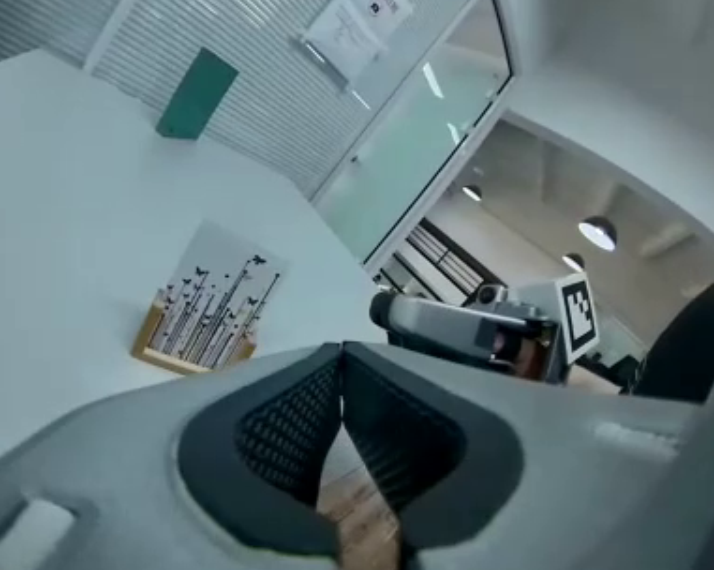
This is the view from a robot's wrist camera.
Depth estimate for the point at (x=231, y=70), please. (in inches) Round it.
23
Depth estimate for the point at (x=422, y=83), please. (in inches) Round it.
51
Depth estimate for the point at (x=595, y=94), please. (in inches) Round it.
58
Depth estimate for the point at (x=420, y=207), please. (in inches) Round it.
81
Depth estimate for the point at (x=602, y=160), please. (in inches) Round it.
59
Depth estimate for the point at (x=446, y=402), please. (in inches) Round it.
3
